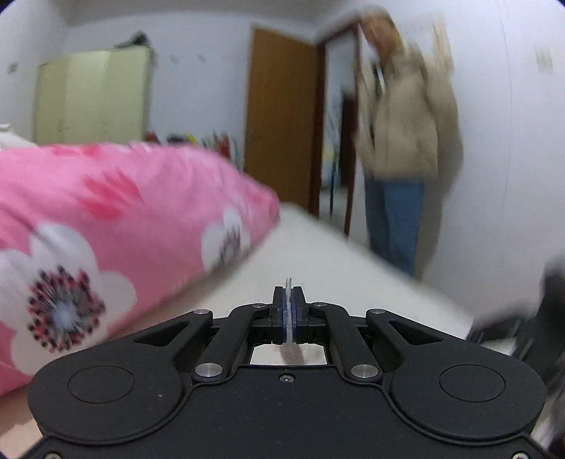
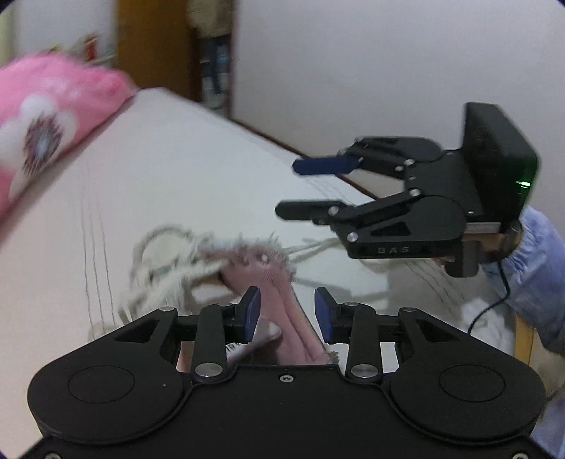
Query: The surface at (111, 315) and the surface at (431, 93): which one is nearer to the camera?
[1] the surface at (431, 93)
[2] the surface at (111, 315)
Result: 2
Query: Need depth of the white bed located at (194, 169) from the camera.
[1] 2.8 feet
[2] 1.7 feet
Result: 2
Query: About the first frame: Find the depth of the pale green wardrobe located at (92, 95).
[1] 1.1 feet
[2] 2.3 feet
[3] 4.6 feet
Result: 3
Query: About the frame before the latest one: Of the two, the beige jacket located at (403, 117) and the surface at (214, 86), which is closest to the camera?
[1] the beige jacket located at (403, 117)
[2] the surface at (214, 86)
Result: 1
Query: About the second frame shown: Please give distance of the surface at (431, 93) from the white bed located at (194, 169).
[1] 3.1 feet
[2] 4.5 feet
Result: 1
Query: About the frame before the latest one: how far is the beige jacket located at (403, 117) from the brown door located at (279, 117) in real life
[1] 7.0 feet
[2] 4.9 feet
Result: 2
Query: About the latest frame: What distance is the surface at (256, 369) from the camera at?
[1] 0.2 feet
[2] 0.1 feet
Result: 1
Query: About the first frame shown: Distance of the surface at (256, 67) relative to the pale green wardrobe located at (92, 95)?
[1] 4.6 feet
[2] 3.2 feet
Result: 1
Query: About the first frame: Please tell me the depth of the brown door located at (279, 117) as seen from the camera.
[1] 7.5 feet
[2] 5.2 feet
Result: 1
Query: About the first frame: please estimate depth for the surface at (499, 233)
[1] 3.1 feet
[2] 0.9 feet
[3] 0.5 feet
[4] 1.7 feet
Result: 1
